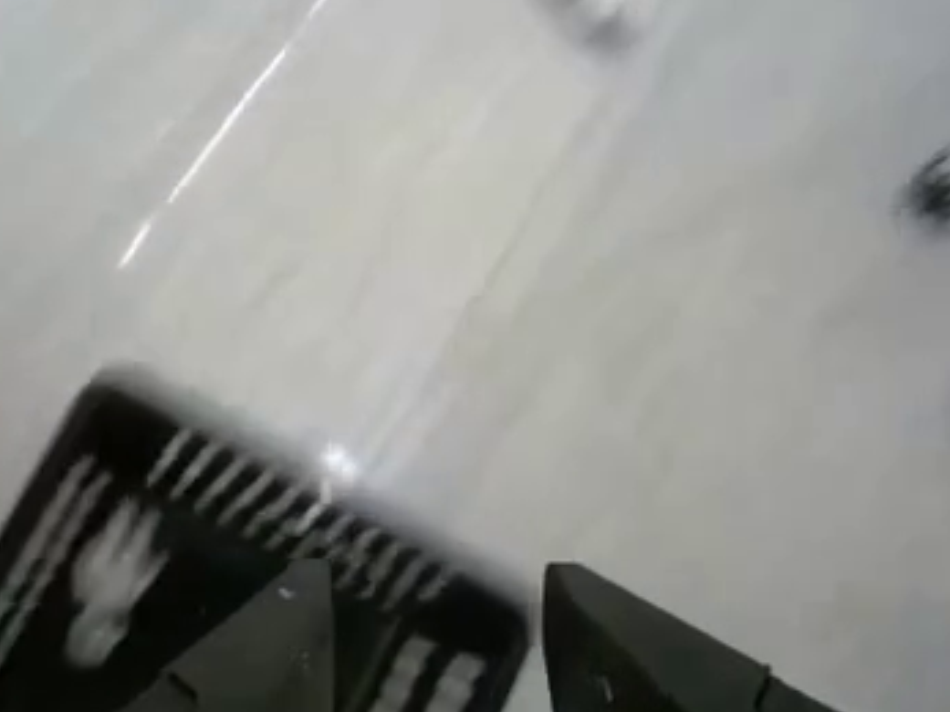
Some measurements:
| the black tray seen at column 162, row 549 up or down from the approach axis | Down. |
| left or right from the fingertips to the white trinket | Left. |
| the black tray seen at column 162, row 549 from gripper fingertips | 129 mm. |
